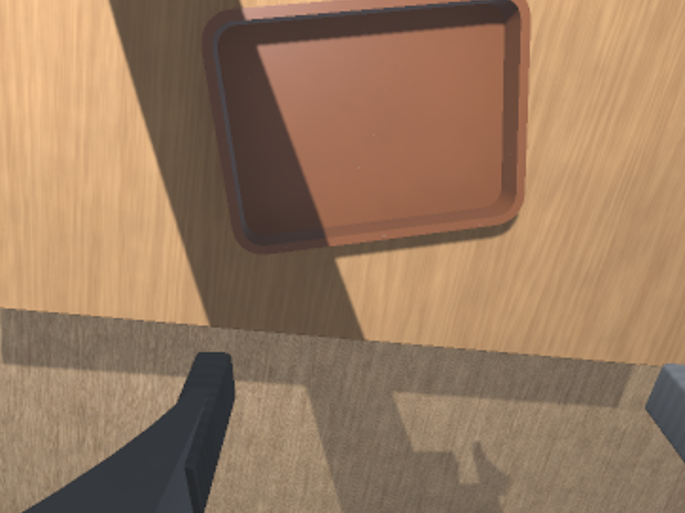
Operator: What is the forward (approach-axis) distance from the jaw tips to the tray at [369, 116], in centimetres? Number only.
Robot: 28.8
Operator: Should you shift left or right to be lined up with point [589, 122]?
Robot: right
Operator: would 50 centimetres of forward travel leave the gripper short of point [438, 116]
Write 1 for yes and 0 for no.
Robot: 0
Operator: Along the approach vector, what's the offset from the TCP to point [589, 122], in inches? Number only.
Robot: 12.4
